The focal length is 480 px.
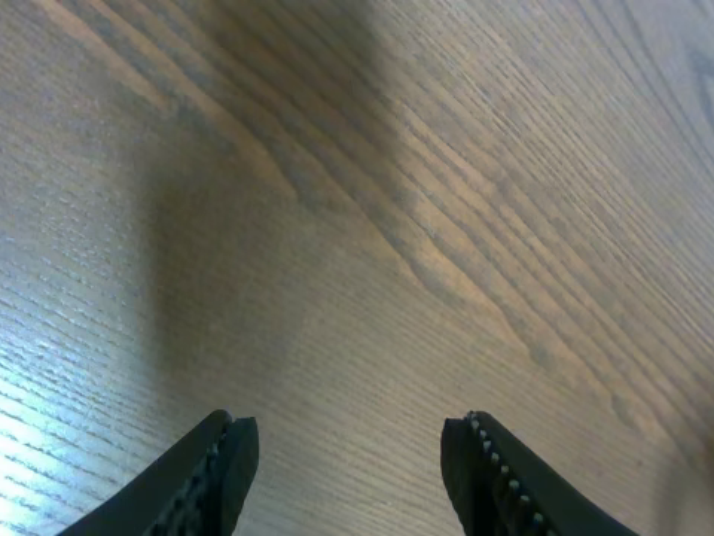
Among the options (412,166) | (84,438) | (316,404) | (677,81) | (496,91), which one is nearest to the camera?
(84,438)

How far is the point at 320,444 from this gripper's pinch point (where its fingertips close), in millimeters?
135

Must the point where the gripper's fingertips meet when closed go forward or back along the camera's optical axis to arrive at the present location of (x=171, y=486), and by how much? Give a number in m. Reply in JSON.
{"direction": "back", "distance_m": 0.033}

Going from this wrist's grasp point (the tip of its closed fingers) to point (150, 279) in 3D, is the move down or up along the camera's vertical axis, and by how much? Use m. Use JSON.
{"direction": "up", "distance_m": 0.029}

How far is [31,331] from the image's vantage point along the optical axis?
17.1cm

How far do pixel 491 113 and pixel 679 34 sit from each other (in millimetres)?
183

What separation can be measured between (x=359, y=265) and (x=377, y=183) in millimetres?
40

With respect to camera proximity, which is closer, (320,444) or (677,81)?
(320,444)

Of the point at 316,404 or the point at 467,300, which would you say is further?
the point at 467,300

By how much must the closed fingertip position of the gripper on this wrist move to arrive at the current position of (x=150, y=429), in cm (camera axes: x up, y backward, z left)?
(-3.0, -9.4, 7.9)

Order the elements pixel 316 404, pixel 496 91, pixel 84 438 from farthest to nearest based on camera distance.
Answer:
1. pixel 496 91
2. pixel 316 404
3. pixel 84 438

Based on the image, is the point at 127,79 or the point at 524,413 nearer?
the point at 127,79

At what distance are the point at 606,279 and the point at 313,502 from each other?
22.0cm

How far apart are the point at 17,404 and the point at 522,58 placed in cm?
28.9

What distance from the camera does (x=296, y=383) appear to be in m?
0.216

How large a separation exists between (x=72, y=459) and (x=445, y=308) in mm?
176

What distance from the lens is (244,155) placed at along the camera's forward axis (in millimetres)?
203

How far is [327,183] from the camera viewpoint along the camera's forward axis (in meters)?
0.221

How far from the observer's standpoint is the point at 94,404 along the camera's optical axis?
181mm

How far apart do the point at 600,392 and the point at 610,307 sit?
54 millimetres

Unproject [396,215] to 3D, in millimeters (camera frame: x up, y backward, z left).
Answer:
(26, -236, -19)

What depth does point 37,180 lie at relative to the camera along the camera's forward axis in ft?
0.561

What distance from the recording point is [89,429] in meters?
0.180

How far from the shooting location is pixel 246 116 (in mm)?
203

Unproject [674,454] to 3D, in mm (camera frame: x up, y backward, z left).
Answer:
(-132, -341, -224)

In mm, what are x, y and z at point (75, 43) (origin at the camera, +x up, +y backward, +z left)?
(82, -175, 104)

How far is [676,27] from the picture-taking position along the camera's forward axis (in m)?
0.332
